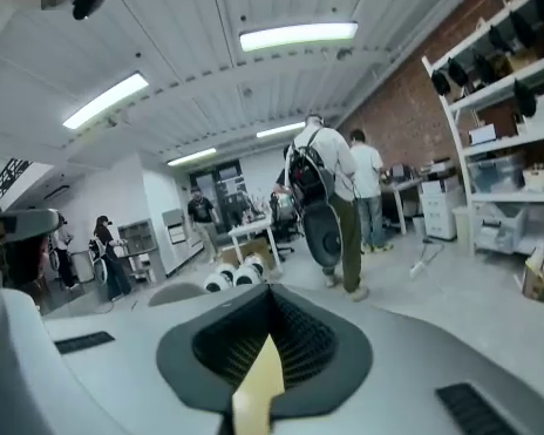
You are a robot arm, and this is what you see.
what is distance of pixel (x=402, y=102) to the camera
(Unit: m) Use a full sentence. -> The distance from the camera to pixel (x=402, y=102) comes out to 2.12 m.
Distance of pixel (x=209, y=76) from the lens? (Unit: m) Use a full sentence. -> Along the camera's viewing axis, pixel (x=209, y=76) is 1.89 m out.
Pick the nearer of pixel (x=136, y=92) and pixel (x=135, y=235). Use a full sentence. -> Comparing pixel (x=136, y=92) and pixel (x=135, y=235), the smaller distance from the camera belongs to pixel (x=136, y=92).
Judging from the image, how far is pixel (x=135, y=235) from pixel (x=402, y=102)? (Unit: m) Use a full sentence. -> The direct distance between pixel (x=135, y=235) and pixel (x=402, y=102) works out to 5.69 m.
